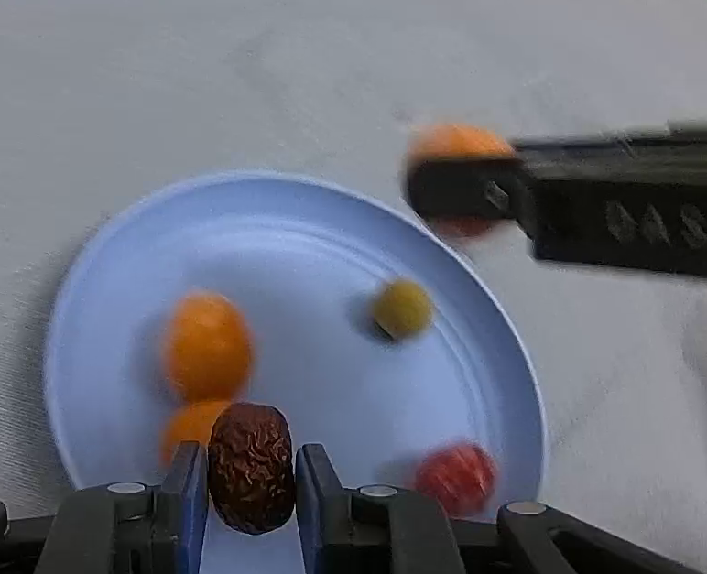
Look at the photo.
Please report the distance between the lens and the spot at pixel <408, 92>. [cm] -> 42
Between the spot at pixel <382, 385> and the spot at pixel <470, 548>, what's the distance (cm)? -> 18
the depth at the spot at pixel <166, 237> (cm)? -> 26
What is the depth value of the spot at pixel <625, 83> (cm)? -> 57
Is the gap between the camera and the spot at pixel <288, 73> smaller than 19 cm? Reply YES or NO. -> NO
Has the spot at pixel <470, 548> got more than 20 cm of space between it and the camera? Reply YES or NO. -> NO
